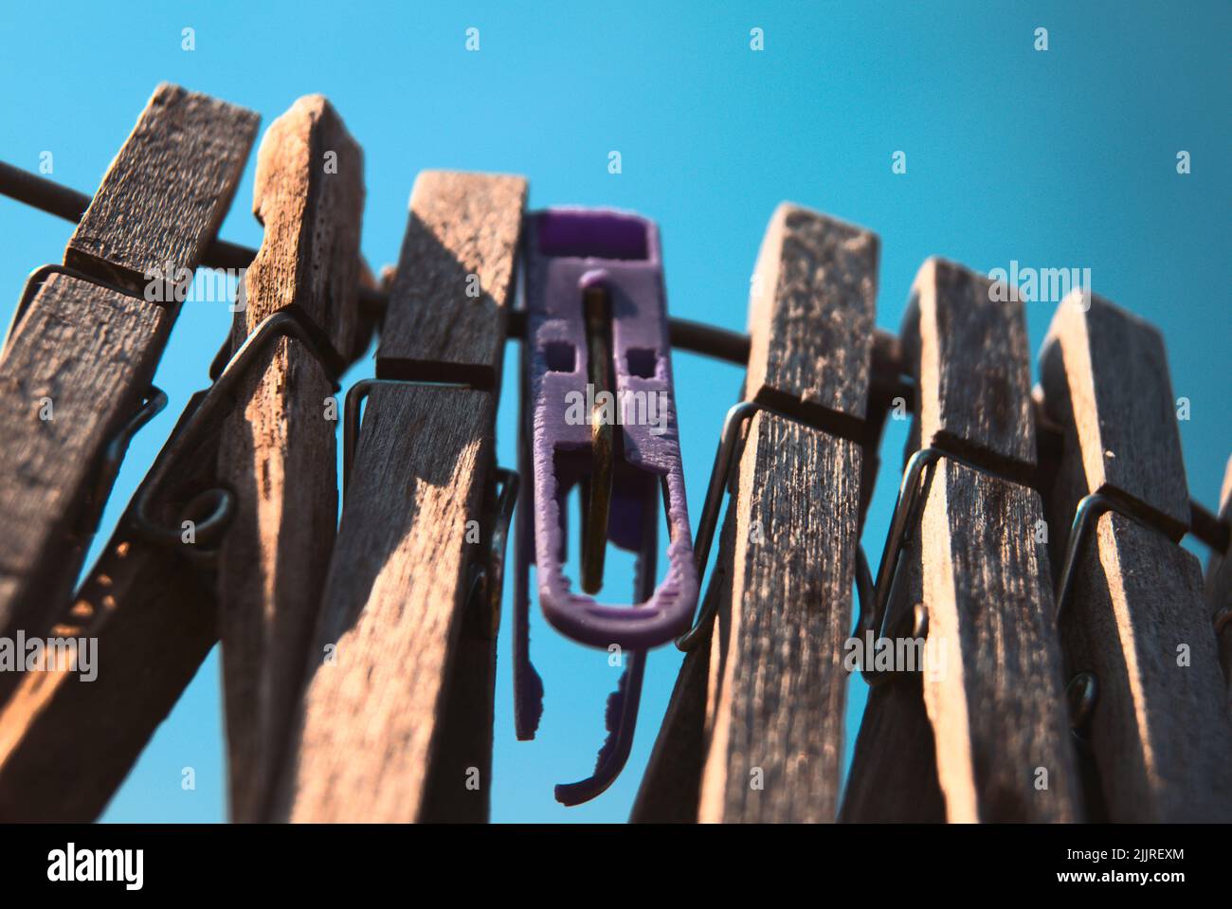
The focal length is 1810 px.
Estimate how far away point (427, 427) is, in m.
0.16
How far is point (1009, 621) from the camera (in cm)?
15.4
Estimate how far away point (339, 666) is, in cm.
13.9
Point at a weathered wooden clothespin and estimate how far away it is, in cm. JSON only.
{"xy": [287, 435], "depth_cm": 15.1}
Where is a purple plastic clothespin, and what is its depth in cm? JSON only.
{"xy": [603, 455], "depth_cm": 15.9}
